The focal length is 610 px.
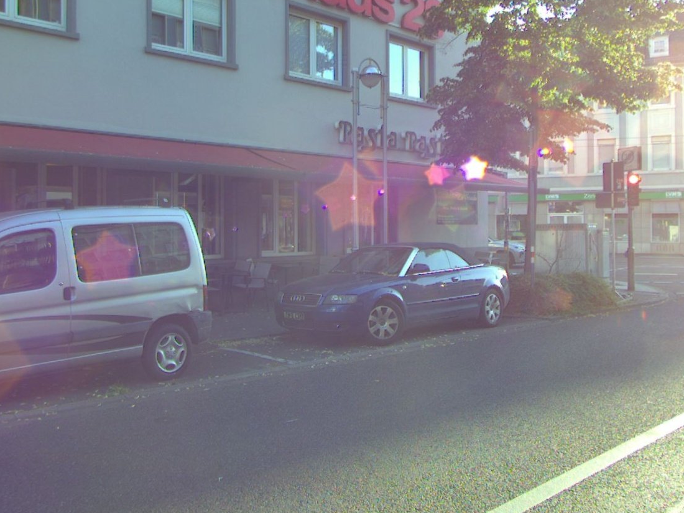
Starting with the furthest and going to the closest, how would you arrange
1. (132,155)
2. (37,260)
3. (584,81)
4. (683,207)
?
(683,207) > (584,81) > (132,155) > (37,260)

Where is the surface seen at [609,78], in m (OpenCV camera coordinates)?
(4.73, -3.10, 11.55)

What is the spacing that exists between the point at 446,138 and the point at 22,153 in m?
9.32

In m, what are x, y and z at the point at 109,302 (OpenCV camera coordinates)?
(-2.24, 0.43, 5.69)

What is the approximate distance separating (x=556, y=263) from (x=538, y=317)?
4253 millimetres

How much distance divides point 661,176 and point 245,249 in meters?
35.3

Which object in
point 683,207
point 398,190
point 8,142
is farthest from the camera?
point 683,207

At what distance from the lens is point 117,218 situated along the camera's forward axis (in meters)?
5.91

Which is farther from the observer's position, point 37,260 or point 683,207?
point 683,207

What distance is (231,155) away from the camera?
10777 mm

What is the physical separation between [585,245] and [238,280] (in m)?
8.13

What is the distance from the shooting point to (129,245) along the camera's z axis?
5.90m

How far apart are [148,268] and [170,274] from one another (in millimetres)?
392

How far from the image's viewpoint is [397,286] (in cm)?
880

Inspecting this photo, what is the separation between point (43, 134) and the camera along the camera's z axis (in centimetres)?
871

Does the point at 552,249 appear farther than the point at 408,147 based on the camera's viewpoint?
No

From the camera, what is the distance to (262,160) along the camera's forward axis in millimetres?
10949

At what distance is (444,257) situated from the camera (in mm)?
10214

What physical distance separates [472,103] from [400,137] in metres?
2.82

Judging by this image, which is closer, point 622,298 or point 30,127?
point 30,127

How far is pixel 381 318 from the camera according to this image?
335 inches

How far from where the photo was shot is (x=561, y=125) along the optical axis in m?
14.4

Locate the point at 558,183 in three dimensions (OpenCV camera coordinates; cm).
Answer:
(1394, -465, 4218)
